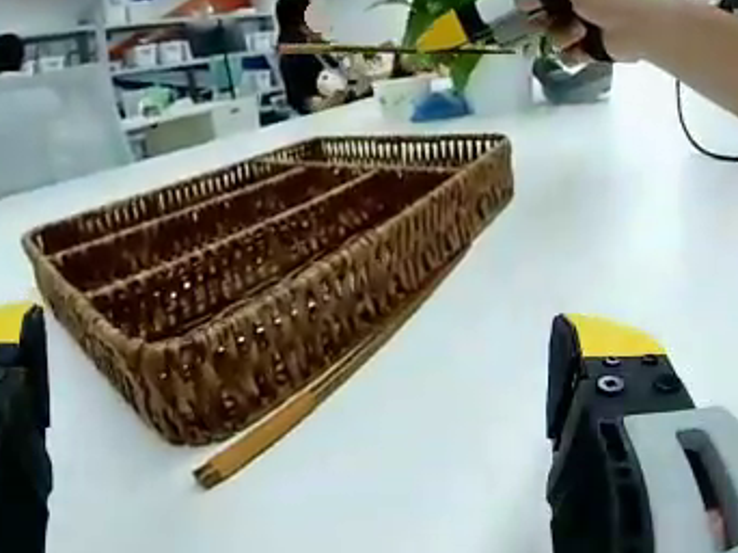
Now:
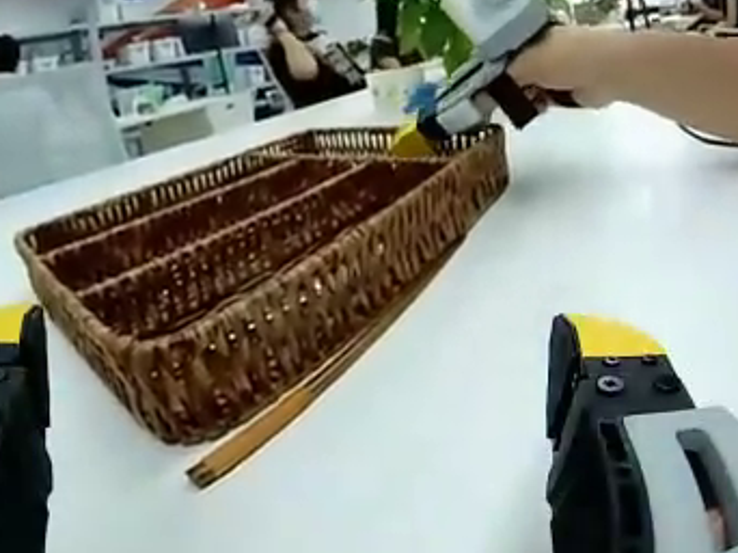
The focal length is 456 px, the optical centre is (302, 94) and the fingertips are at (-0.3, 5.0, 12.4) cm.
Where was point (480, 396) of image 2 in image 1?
[480, 400]
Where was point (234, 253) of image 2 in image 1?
[241, 258]
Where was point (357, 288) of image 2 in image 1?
[363, 295]
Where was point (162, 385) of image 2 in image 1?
[171, 387]
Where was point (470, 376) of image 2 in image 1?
[472, 381]
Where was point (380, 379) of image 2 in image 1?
[385, 384]
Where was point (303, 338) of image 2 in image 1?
[309, 343]
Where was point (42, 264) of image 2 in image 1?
[49, 264]
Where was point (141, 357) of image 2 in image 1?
[151, 359]
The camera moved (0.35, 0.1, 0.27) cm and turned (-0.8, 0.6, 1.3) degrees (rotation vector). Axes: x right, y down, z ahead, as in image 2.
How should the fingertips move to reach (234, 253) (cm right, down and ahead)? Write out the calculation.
Match in image 1: (241, 258)
Lens distortion: small
Corrected for the turn = (241, 258) rotated by (0.8, -0.6, -1.3) degrees = (240, 252)
Shift in x = 240 - 234 = 6 px, too small to triangulate
Depth by eye ≈ 26.0 cm
Right of the camera ≈ -4.1 cm
Down from the camera ≈ 9.5 cm
Offset = (right, down, depth) - fingertips = (-4.1, 9.5, 26.0) - (-0.3, 5.0, 12.4) = (-3.8, 4.5, 13.6) cm
Would the fingertips close on that exact spot? no
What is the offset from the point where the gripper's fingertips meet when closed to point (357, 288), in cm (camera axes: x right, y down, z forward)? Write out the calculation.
Match in image 1: (363, 295)
Lens distortion: too large to triangulate
Depth by eye ≈ 20.7 cm
Right of the camera ≈ 2.7 cm
Down from the camera ≈ 9.4 cm
Offset = (right, down, depth) - fingertips = (2.7, 9.4, 20.7) - (-0.3, 5.0, 12.4) = (3.0, 4.4, 8.3) cm
Would the fingertips close on that exact spot? no
